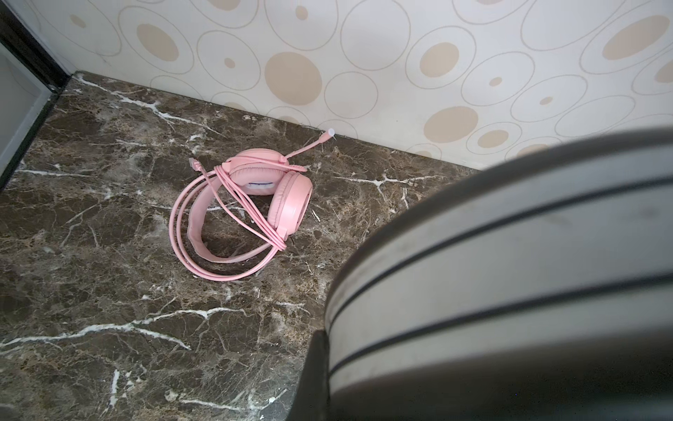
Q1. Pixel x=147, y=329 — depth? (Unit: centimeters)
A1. 34.5cm.

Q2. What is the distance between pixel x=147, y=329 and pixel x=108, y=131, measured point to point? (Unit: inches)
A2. 12.9in.

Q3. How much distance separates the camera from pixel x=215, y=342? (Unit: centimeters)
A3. 36.1cm.

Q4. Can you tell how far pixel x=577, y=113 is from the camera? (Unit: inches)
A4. 17.4in.

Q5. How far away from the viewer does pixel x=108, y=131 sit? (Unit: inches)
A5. 16.4in.

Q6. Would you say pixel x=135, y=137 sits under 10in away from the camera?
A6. No.

